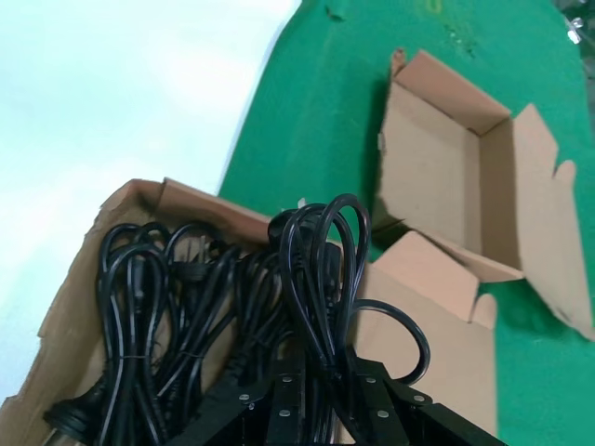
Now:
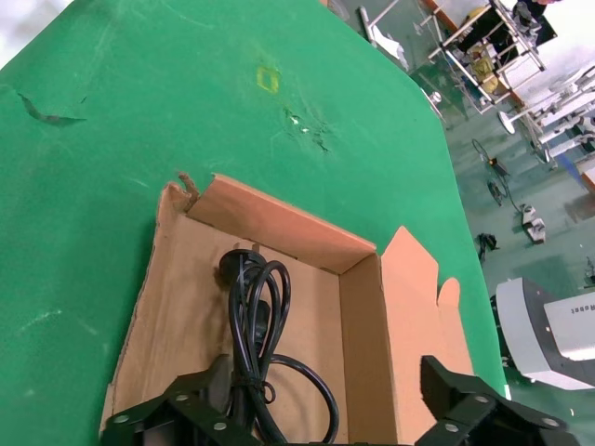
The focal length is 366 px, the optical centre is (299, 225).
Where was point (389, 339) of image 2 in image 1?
[516, 165]
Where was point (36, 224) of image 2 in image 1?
[329, 72]
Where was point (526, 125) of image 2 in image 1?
out of view
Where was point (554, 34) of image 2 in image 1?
out of view
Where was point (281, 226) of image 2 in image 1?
[449, 90]
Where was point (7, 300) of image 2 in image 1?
[324, 102]
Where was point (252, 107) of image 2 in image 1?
[424, 22]
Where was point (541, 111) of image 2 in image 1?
out of view
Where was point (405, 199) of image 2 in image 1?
[535, 101]
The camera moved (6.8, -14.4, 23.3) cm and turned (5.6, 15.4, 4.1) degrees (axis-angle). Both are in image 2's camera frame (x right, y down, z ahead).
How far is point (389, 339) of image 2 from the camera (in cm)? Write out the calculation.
In image 1: (516, 165)
Lens distortion: small
With the camera's turn undone = (516, 165) rotated by (-5.6, -15.4, -4.1) degrees = (394, 196)
Parallax in y = 196 − 339 = -143 px
Pixels from centre = 196 − 225 = -29 px
Depth = (focal length × move down − pixels from centre × move ahead) ÷ parallax = (366 × (-14.4) − (-29) × 23.3) ÷ (-143) = (-5270.4 − (-675.7)) ÷ (-143) = -4594.7 ÷ (-143) = 32.1 cm
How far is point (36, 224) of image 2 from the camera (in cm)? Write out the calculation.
In image 1: (329, 72)
Lens distortion: small
With the camera's turn undone = (329, 72) rotated by (-5.6, -15.4, -4.1) degrees = (221, 112)
Parallax in x = 221 − 36 = 185 px
Pixels from centre = 221 − 299 = -78 px
Depth = (focal length × move right − pixels from centre × move ahead) ÷ parallax = (366 × 6.8 − (-78) × 23.3) ÷ 185 = (2488.8 − (-1817.4)) ÷ 185 = 4306.2 ÷ 185 = 23.3 cm
